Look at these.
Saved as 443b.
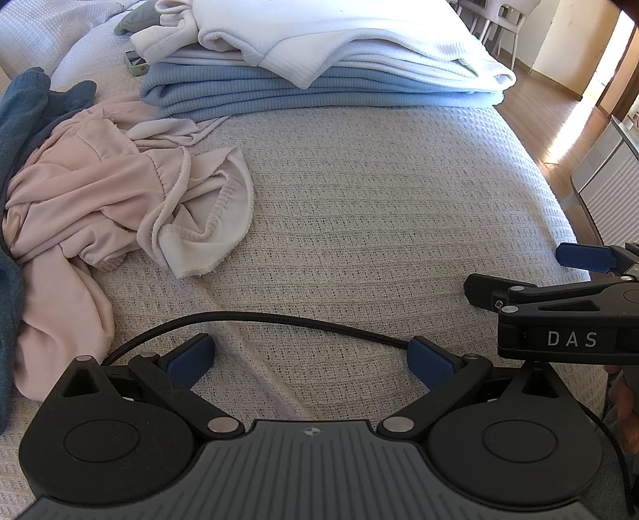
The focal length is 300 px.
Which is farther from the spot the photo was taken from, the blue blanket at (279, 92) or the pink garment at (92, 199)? the blue blanket
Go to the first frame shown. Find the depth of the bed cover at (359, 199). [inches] 6.9 inches
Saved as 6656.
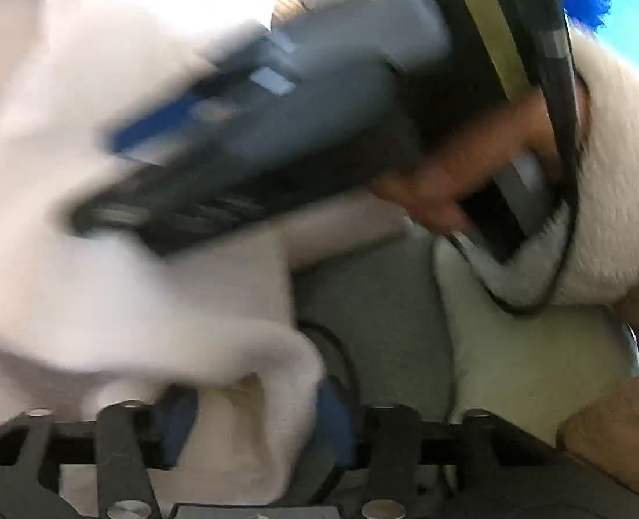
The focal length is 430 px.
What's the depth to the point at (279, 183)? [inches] 4.5 inches
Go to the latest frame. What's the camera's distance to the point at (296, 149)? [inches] 4.3 inches
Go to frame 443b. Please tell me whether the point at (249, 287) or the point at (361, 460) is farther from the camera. the point at (249, 287)
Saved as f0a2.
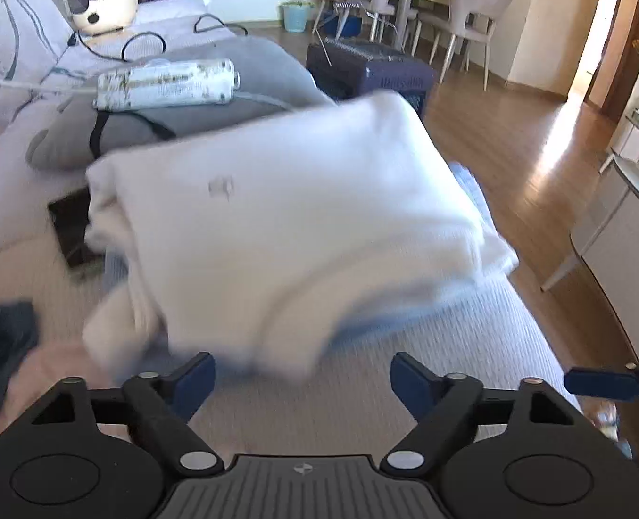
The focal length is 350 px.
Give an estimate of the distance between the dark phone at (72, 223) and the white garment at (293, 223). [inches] 9.8 inches
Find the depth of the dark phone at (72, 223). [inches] 12.0 inches
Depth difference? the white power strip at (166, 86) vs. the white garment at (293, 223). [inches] 4.5 inches
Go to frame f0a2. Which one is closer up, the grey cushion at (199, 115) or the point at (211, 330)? the point at (211, 330)
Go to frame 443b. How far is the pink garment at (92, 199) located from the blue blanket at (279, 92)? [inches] 5.6 inches
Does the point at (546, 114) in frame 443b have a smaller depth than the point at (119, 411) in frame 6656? no
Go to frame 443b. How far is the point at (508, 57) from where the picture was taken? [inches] 71.4 inches
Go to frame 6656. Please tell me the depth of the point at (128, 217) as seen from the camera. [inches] 4.7 inches
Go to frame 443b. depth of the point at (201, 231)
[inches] 6.3 inches
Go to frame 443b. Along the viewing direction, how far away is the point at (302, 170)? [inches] 7.0 inches
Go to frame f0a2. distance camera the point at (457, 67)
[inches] 97.7 inches
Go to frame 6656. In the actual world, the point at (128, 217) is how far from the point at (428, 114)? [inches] 3.8 inches
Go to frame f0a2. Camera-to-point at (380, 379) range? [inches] 9.4 inches
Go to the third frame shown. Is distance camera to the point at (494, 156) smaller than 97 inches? yes
